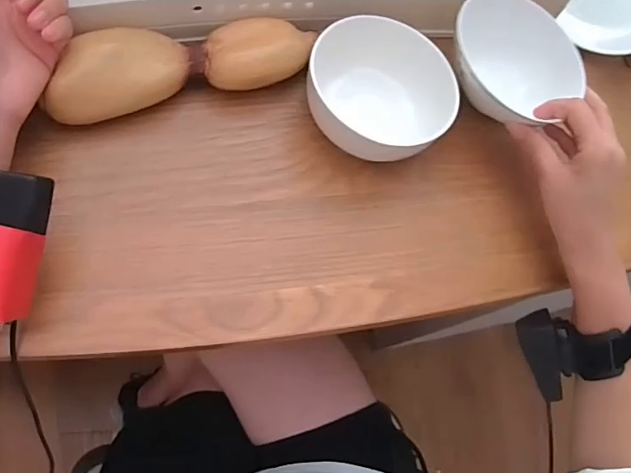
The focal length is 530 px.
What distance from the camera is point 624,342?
0.322 meters

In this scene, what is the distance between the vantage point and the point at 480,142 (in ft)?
1.283

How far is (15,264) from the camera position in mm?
238

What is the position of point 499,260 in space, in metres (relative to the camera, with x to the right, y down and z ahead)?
(0.132, 0.019, 0.366)

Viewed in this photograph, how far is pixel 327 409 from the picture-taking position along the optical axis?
510mm

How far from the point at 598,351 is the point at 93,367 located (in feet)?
2.914

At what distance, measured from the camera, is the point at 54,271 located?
288mm

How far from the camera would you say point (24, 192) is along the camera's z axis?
0.764ft

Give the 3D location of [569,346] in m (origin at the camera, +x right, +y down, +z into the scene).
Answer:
(0.188, 0.084, 0.357)

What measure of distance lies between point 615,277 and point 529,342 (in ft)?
0.288

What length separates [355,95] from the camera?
14.62 inches

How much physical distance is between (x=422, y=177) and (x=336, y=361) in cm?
24.4

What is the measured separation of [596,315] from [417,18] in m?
0.252

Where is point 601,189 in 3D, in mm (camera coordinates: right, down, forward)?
(188, -27, 312)

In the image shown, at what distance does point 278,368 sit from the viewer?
0.519m

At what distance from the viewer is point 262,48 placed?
337 millimetres
